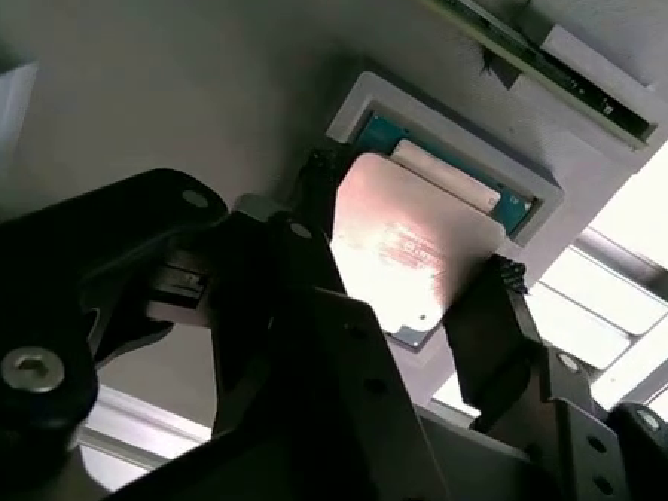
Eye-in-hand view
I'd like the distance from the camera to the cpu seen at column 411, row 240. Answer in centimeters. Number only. 14.4
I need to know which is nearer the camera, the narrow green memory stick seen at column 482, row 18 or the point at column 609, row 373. narrow green memory stick seen at column 482, row 18
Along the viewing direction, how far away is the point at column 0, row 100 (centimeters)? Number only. 14.2
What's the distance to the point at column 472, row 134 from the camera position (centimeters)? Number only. 13.7
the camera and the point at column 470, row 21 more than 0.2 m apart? No.
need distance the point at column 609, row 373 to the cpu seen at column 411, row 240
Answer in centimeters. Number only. 9.9
